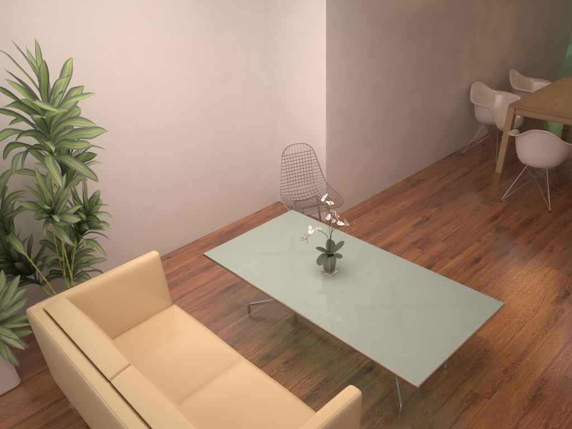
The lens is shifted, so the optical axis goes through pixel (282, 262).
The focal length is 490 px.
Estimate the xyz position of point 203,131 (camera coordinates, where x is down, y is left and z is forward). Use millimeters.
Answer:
(-1198, 721, 4515)

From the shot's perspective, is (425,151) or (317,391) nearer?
(317,391)

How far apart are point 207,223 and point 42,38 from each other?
2157 mm

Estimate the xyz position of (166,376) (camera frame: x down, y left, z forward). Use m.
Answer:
(0.66, 0.67, 2.86)

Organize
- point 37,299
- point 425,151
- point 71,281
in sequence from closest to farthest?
point 71,281, point 37,299, point 425,151

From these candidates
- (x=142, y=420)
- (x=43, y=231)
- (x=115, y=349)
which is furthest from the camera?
(x=43, y=231)

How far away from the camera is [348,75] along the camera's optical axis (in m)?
4.52

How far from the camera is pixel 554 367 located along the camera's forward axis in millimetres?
3317

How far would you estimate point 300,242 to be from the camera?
374 centimetres

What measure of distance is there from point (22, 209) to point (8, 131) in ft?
1.77

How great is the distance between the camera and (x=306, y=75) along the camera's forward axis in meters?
4.49

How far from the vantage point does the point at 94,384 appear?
2.32m

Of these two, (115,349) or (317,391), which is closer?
(115,349)

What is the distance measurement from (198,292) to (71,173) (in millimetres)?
1418

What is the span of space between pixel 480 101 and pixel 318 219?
9.40 feet

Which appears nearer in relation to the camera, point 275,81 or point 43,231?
point 43,231

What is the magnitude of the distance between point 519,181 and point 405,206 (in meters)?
1.51

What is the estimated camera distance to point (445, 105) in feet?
19.4

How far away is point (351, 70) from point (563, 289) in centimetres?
264

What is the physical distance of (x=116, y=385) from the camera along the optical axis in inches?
89.7

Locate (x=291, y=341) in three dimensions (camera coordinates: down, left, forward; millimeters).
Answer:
(583, -70, 3656)

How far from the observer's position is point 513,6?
6.16m

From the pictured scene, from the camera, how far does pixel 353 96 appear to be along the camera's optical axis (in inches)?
185
